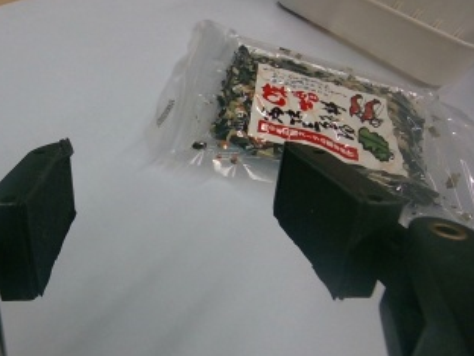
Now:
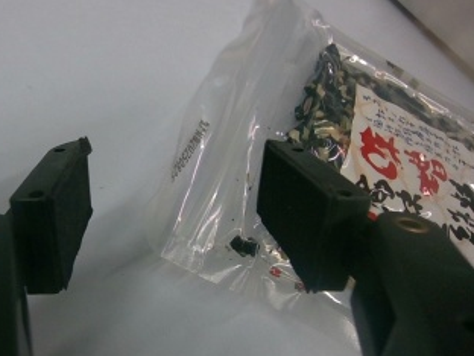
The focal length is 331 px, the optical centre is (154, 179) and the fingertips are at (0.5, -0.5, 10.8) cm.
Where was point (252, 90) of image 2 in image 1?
[196, 78]
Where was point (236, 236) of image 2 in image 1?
[194, 142]
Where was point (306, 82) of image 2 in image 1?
[226, 68]
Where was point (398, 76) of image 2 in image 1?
[287, 54]
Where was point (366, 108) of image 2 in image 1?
[265, 74]
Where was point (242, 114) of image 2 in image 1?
[191, 91]
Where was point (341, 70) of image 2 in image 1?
[249, 58]
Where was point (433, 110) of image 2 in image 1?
[312, 68]
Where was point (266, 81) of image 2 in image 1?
[203, 72]
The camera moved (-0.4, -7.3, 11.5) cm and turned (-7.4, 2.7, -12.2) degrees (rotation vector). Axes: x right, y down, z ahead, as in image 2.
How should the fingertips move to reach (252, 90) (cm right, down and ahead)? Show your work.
Same point in image 1: (196, 78)
Lens distortion: small
Corrected for the turn = (196, 78) rotated by (7.4, -2.7, 12.2) degrees = (208, 40)
Disparity in y = 40 - 90 = -50 px
Pixels from centre = 40 - 179 = -139 px
Depth = (focal length * move down - pixels from centre * move ahead) / disparity = (331 * (-7.3) - (-139) * 11.5) / (-50) = (-2416.3 - (-1598.5)) / (-50) = -817.8 / (-50) = 16.4 cm
Right of the camera = (x - centre x) * depth / focal length = (252 - 154) * 16.4 / 331 = 4.9 cm
Down from the camera = (y - centre y) * depth / focal length = (90 - 179) * 16.4 / 331 = -4.4 cm
Offset = (right, down, depth) - fingertips = (4.9, -4.4, 16.4) - (0.5, -0.5, 10.8) = (4.4, -3.9, 5.6) cm
If I closed now, would that point be between the fingertips? no
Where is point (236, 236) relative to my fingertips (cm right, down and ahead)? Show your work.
Same point in image 1: (194, 142)
Lens distortion: small
Corrected for the turn = (194, 142) rotated by (7.4, -2.7, 12.2) degrees = (191, 106)
Disparity in y = 106 - 236 = -130 px
Pixels from centre = 106 - 179 = -73 px
Depth = (focal length * move down - pixels from centre * move ahead) / disparity = (331 * (-7.3) - (-73) * 11.5) / (-130) = (-2416.3 - (-839.5)) / (-130) = -1576.8 / (-130) = 12.1 cm
Right of the camera = (x - centre x) * depth / focal length = (236 - 154) * 12.1 / 331 = 3.0 cm
Down from the camera = (y - centre y) * depth / focal length = (236 - 179) * 12.1 / 331 = 2.1 cm
Offset = (right, down, depth) - fingertips = (3.0, 2.1, 12.1) - (0.5, -0.5, 10.8) = (2.5, 2.6, 1.3) cm
If I closed now, would that point be between the fingertips? no
